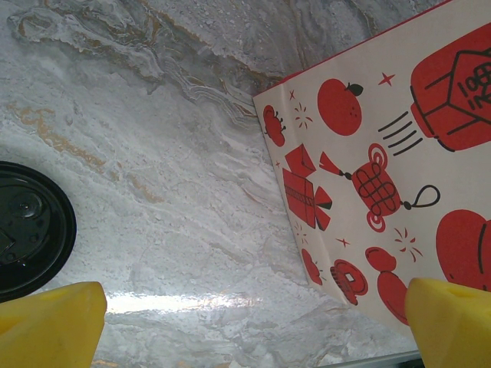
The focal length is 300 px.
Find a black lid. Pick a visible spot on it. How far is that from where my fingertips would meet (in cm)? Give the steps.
Where the fingertips would meet: pixel (253, 297), depth ≈ 9.3 cm
Black lid: pixel (38, 226), depth ≈ 21.0 cm
Ahead = object depth - fingertip depth = 21.0 - 9.3 = 11.7 cm
Right of the fingertips ≈ -15.0 cm
Down from the fingertips ≈ -0.5 cm
Total distance = √(ahead² + right² + down²) = √(11.7² + (-15.0)² + (-0.5)²) = 19.0 cm
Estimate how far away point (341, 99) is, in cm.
19.6
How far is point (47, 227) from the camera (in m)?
0.21
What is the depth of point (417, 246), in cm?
17.6
